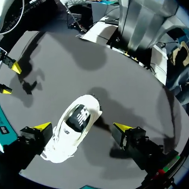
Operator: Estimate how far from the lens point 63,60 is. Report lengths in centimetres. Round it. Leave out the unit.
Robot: 32
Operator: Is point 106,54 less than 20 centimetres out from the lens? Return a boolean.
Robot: false
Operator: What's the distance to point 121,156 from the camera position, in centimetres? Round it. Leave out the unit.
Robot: 26
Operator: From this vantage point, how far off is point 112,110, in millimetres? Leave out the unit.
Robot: 286
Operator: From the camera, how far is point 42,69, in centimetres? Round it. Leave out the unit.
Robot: 31
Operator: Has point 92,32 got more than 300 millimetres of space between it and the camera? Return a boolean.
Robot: true
